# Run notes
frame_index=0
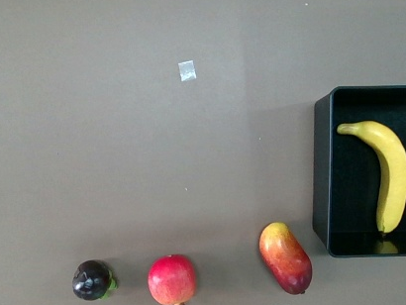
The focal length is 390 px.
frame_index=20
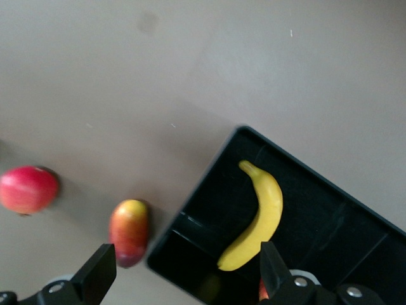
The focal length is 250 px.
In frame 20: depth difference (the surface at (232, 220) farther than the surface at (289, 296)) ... 13.2 in
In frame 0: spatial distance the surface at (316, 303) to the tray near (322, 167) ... 9.6 in
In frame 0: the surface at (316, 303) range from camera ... 25.7 in
